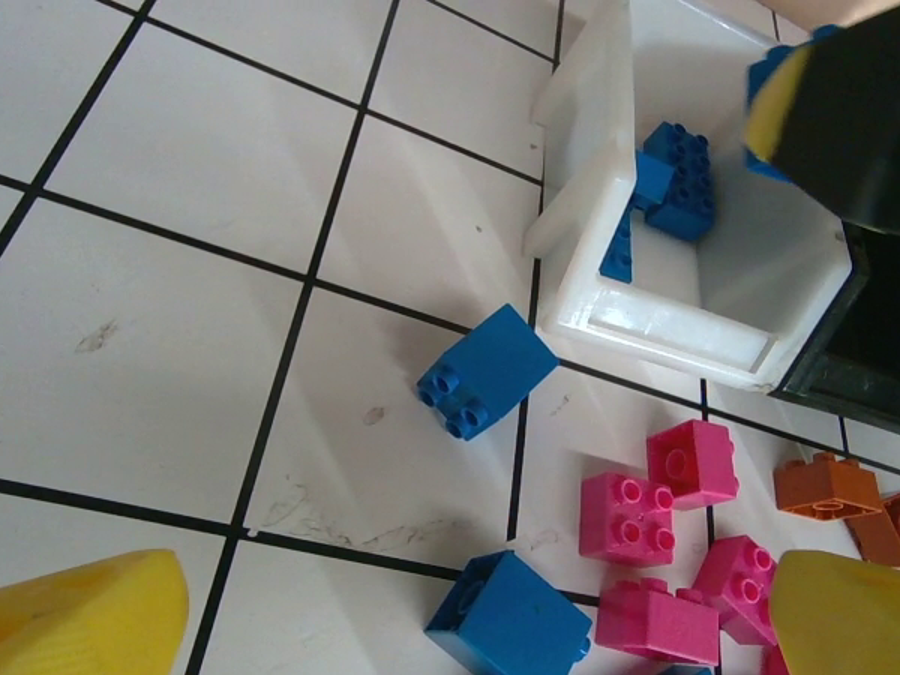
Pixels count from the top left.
Q: Which half, bottom or top, does the pink brick at [626, 510] occupy after the frame is given a three-quarter turn anticlockwise?
A: Bottom.
Q: If this photo were flipped upside down, would the blue lego at [503, 621] appear above the blue brick at [686, 213]?
A: Yes.
Q: Asked to hand over the right-hand one of the two as seen in the picture, which would you give, the blue brick at [686, 213] or the blue lego at [503, 621]?
A: The blue brick.
Q: Which side of the pink brick at [626, 510] do I put my fingers on to slide it closer to the gripper, left or right, in the camera view?
A: Right.
Q: Suppose another picture is butted against this photo's right edge. Is the blue brick at [686, 213] nearer that shared border than the opposite edge?
A: Yes.
Q: Suppose the gripper picks items starting from the bottom of the frame and working up. Which of the blue brick at [686, 213] or the blue lego at [503, 621] does it pick second?
A: The blue brick.
